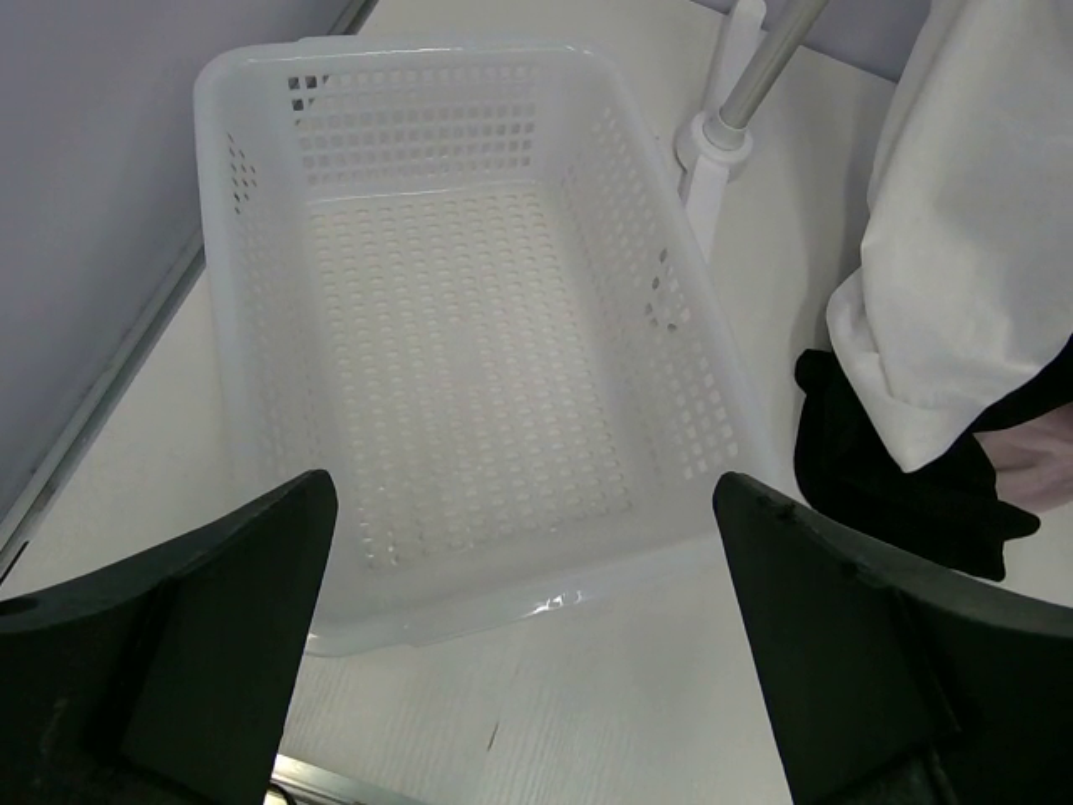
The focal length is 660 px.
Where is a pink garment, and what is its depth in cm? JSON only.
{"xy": [1030, 453], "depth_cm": 49.2}
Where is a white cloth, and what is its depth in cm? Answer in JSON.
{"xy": [951, 314], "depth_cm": 44.4}
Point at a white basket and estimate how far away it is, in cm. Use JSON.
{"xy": [471, 319], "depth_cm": 45.4}
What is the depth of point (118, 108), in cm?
37.9
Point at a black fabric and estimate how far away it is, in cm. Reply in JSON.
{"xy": [941, 512], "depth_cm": 42.3}
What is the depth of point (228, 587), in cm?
10.0
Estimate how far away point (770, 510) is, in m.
0.123
